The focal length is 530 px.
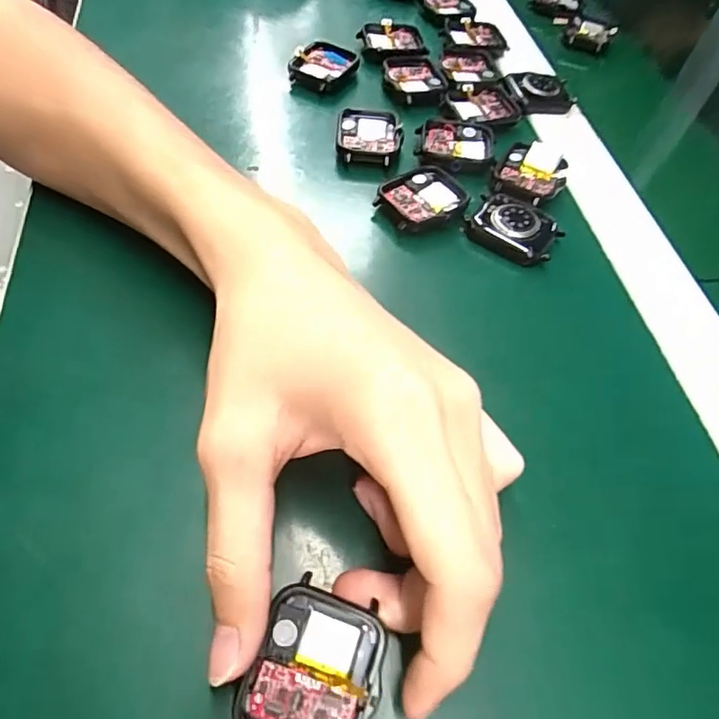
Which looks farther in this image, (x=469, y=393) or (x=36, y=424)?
(x=36, y=424)

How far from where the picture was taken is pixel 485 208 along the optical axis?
286 mm

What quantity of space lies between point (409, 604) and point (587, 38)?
0.451 meters

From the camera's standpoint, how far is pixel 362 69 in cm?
36.4

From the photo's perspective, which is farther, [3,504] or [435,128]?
[435,128]

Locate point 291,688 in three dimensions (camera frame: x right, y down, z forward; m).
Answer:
(-0.020, 0.098, 0.157)

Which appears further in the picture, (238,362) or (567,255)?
(567,255)

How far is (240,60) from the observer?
0.359 m

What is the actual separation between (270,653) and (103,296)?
16.9 cm

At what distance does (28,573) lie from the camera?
173 mm

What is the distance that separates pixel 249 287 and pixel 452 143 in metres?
0.195

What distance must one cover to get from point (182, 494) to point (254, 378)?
60mm

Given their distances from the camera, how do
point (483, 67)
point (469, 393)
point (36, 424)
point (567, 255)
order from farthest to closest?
point (483, 67), point (567, 255), point (36, 424), point (469, 393)

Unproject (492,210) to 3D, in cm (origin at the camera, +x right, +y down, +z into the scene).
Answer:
(7.1, -7.9, 28.3)

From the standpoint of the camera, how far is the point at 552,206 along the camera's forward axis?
294 millimetres

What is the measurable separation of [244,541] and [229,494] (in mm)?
14

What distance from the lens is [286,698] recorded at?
15.6cm

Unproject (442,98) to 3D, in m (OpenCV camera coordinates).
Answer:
(0.054, -0.169, 0.344)

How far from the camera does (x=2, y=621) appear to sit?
0.165 meters

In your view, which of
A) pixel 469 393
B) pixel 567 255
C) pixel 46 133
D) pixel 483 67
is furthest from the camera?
pixel 483 67

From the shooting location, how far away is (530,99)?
35.2cm

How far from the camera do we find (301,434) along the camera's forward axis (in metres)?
0.164

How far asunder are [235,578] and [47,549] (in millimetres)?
72
